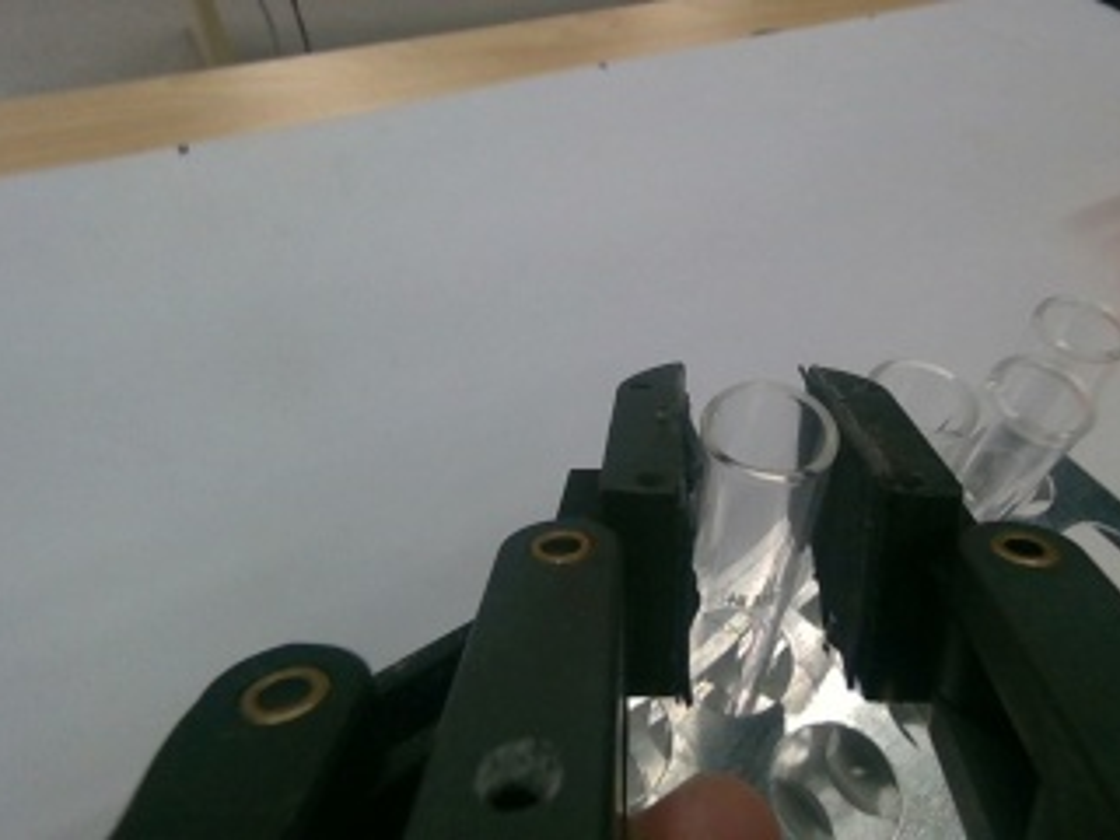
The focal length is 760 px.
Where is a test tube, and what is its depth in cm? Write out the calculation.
Pixel: (768, 432)
Opposite edges: (755, 703), (772, 381)
Size in the image = sqrt((772 - 755)**2 + (703 - 381)**2) = 322 px
True size ~ 4.1 cm
Distance = focal length * true size / size in the image = 760 * 4.1 / 322 = 9.7 cm
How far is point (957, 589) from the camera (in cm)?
7.4
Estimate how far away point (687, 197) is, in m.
0.33
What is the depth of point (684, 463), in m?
0.09
